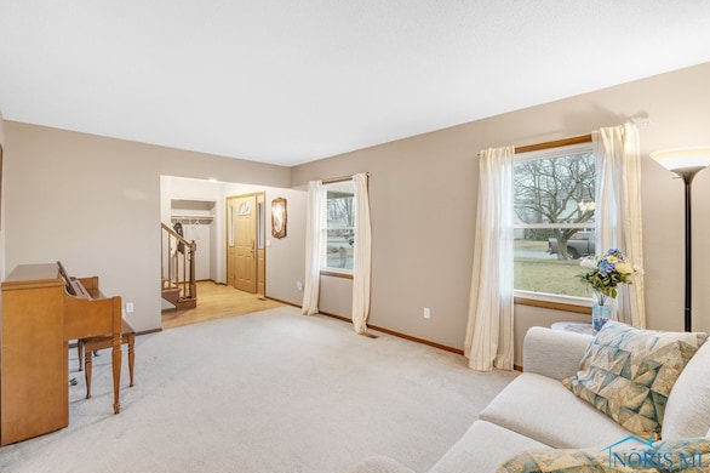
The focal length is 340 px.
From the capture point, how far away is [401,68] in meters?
2.37

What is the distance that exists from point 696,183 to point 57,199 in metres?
5.74

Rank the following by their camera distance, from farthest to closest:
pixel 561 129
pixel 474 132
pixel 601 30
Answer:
1. pixel 474 132
2. pixel 561 129
3. pixel 601 30

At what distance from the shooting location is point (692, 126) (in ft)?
8.00

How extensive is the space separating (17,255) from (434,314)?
4431 millimetres

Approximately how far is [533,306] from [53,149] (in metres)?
5.16

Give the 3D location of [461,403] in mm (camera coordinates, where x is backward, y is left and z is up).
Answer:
(-2632, -806, -1273)

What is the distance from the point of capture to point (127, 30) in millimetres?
1886

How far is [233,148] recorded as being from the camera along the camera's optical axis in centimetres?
457

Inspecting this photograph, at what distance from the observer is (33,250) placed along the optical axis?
138 inches

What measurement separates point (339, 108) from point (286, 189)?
3132mm

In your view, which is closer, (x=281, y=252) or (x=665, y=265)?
(x=665, y=265)

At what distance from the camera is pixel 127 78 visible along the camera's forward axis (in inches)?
97.6

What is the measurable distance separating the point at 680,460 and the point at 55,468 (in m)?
2.70

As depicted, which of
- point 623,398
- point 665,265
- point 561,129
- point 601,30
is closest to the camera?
point 623,398

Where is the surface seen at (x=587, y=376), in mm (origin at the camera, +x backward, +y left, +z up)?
(-1713, -1143, -691)

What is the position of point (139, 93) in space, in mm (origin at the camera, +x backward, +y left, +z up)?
(-2769, 1769, 1168)

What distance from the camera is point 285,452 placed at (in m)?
2.03

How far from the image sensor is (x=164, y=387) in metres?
2.81

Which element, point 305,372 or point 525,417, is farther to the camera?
point 305,372

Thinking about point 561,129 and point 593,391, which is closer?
point 593,391

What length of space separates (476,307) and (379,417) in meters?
1.54

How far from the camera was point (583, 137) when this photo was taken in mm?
2846
